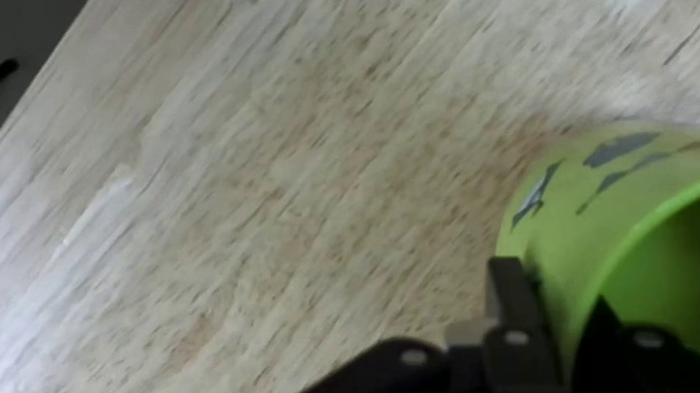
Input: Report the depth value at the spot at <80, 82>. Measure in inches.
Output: 9.5 in
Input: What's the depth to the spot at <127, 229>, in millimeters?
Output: 245 mm
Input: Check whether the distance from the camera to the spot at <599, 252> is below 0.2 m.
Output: yep
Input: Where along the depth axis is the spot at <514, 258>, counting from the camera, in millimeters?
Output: 162 mm
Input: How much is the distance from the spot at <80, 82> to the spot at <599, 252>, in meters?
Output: 0.176 m
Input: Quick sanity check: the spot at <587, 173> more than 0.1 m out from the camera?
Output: yep
